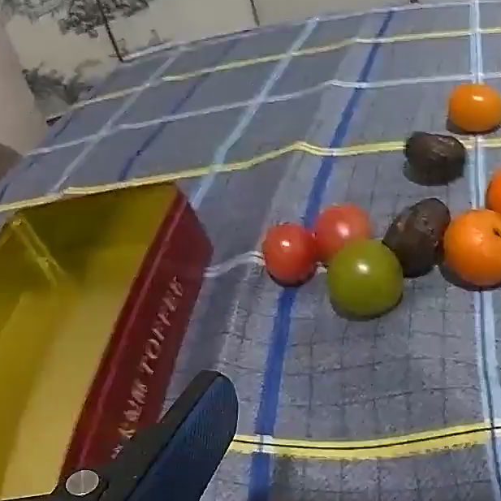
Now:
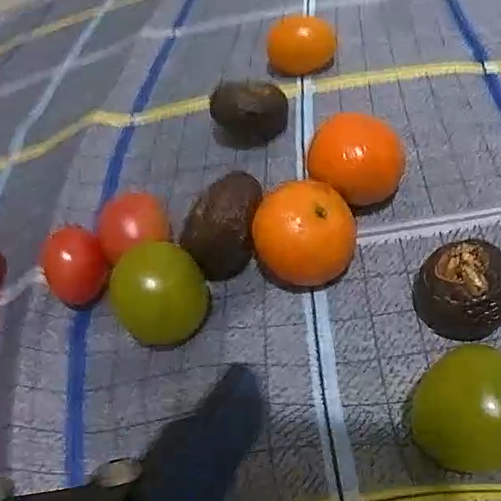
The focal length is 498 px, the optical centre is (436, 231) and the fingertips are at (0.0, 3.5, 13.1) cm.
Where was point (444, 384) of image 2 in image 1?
out of view
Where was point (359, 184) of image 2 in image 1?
out of view
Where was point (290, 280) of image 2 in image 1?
[468, 279]
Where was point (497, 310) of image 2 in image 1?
out of view
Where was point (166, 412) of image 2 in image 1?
[360, 361]
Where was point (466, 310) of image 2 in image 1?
out of view
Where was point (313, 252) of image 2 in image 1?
[490, 259]
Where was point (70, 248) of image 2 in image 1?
[290, 238]
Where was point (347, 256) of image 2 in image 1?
out of view
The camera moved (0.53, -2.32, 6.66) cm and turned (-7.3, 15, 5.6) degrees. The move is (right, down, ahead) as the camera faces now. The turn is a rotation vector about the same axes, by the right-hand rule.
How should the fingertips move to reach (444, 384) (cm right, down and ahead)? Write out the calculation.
Match in image 1: out of view, so can't triangulate
Depth by eye ≈ 12.8 cm
Right of the camera ≈ 0.2 cm
Down from the camera ≈ 4.1 cm
From the fingertips = (right, down, depth) - fingertips = (0.2, 4.1, 12.8) - (0.0, 3.5, 13.1) = (0.2, 0.6, -0.3) cm
Would closing now pinch that exact spot? yes
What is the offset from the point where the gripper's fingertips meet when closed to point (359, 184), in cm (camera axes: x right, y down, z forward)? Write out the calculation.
Match in image 1: out of view, so can't triangulate
Depth by eye ≈ 18.5 cm
Right of the camera = (x - centre x) * depth / focal length = (359 - 436) * 18.5 / 498 = -2.9 cm
Down from the camera = (y - centre y) * depth / focal length = (184 - 231) * 18.5 / 498 = -1.7 cm
From the fingertips = (right, down, depth) - fingertips = (-2.9, -1.7, 18.5) - (0.0, 3.5, 13.1) = (-2.9, -5.2, 5.4) cm
Would closing now pinch that exact spot? no
